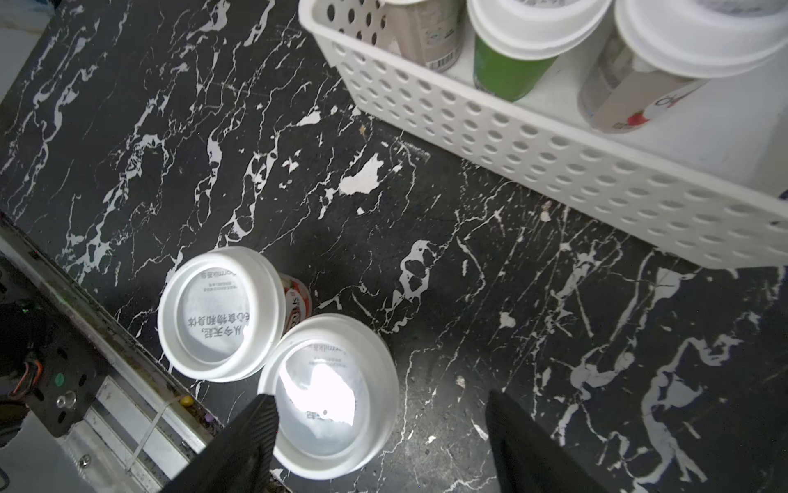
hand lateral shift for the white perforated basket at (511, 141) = right: 0.070 metres
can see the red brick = no
